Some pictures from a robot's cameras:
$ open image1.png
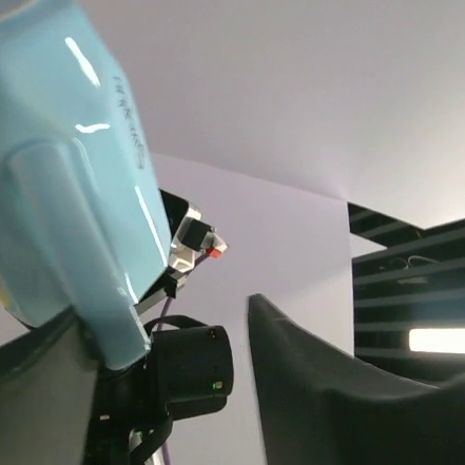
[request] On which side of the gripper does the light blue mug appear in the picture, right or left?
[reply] left
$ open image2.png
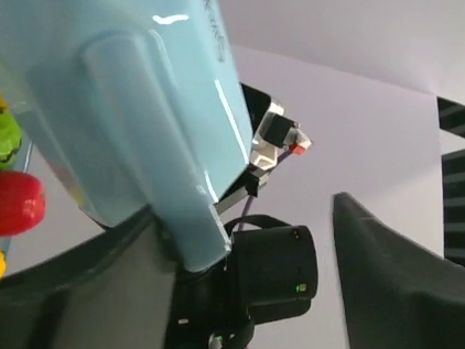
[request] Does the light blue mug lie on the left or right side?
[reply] left
